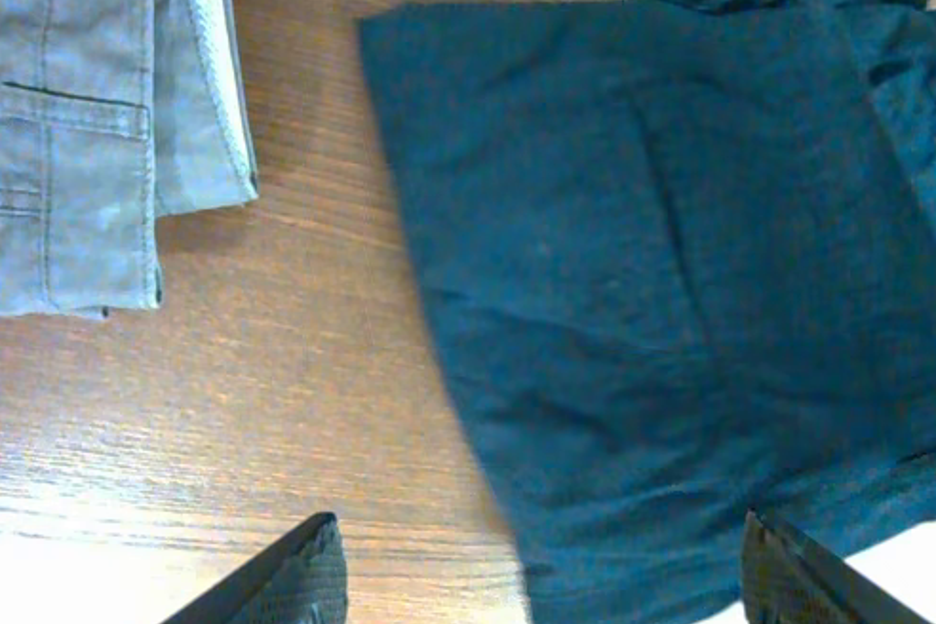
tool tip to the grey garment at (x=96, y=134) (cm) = 23.4
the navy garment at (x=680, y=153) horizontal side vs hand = right
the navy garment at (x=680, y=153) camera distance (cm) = 29.7
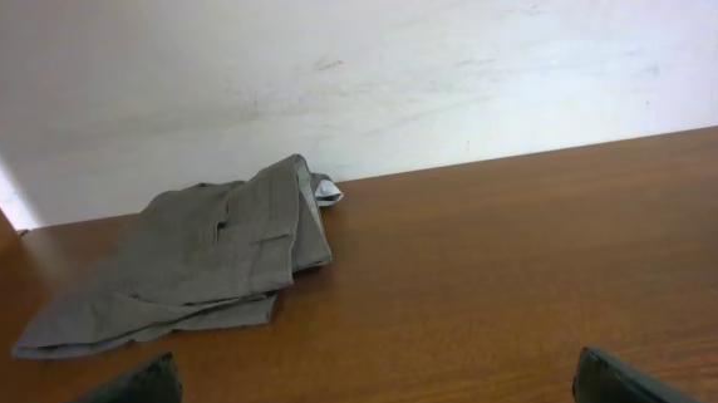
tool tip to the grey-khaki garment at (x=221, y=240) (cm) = 38.1
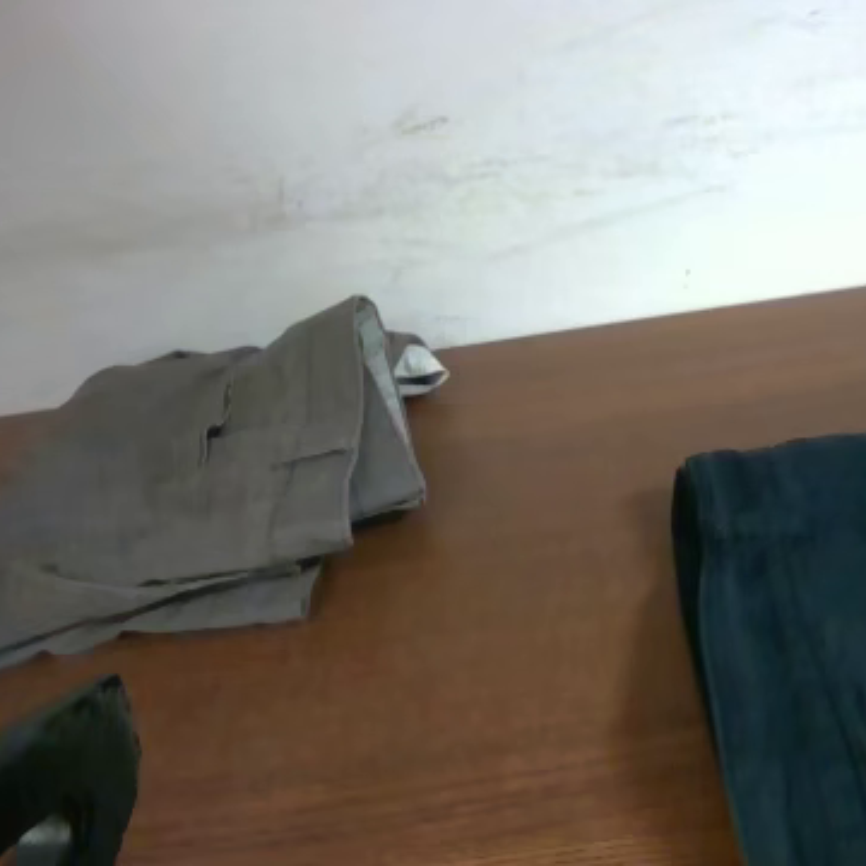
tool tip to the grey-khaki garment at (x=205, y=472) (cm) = 37.5
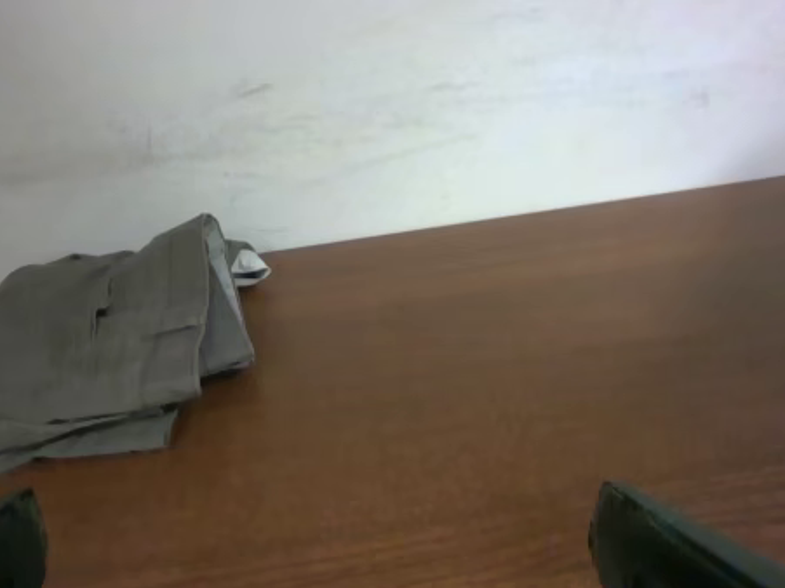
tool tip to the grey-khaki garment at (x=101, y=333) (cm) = 38.2
